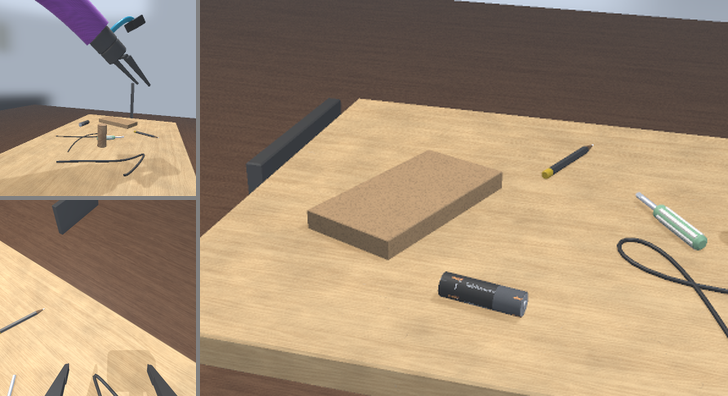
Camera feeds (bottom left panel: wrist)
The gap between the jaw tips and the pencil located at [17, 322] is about 316mm.
